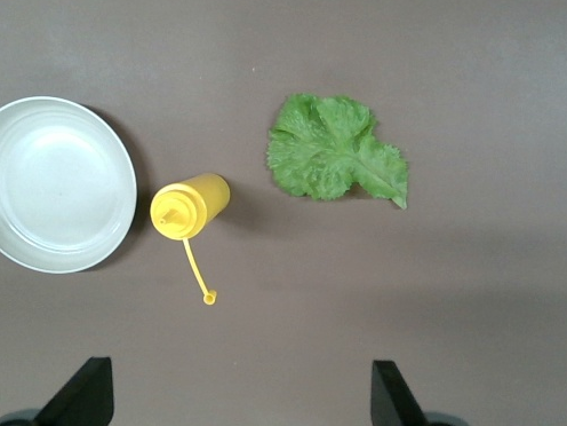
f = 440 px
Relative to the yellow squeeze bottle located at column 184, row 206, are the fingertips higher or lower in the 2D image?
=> The fingertips are lower in the 2D image.
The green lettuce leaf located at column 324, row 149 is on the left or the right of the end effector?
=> right
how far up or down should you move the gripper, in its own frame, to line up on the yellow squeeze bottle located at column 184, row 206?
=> Move 1.5 in up.
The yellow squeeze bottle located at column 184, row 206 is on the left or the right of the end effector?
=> left
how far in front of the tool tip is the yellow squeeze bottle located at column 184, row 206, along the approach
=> Still 7.8 in.
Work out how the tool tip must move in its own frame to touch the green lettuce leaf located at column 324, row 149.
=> It's 2.6 in right, 3.4 in up and 12.8 in forward in the gripper's frame.
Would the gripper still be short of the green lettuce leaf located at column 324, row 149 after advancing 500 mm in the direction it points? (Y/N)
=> N.
